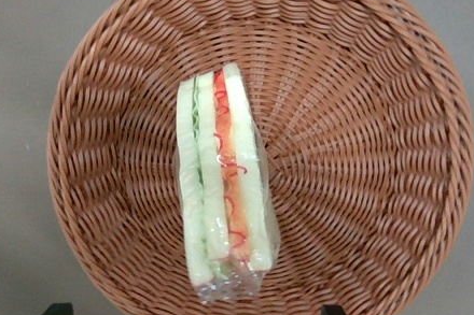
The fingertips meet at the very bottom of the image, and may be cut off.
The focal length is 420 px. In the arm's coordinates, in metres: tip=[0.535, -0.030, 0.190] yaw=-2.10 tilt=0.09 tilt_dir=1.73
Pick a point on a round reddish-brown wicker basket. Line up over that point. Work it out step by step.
Round reddish-brown wicker basket: at (361, 110)
Spot straight below the gripper: (216, 247)
Offset right in the image ≈ 0.098 m
Offset up in the image ≈ 0.066 m
Image right, in the arm's axes = (cos(yaw), sin(yaw)) = (cos(-2.10), sin(-2.10)) = (-0.505, -0.863)
Image up, in the arm's axes = (-sin(yaw), cos(yaw)) = (0.863, -0.505)
Move = offset right × image right + offset up × image up = 0.098 × (-0.505, -0.863) + 0.066 × (0.863, -0.505) = (0.007, -0.118) m
Target = tip + move = (0.535, -0.030) + (0.007, -0.118) = (0.542, -0.148) m
Length of the move = √(0.007² + (-0.118)²) = 0.118 m
Lined up before the move (within 0.02 m)? 0.118 ≥ 0.02, so no
